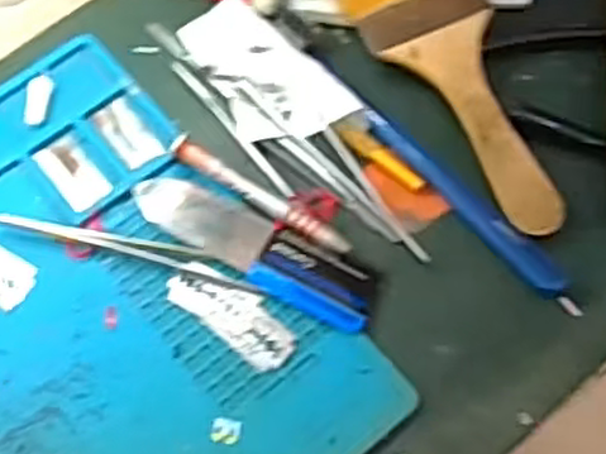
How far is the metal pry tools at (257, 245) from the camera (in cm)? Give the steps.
Edge pixels: (136, 189), (373, 310)
Real span ≈ 12.2 cm
Apparent span = sqrt((373 - 136)^2 + (310 - 189)^2) = 266 px
Focal length ≈ 870 px
Distance from the camera = focal length * real span / apparent span = 870 * 12.2 / 266 = 39.9 cm
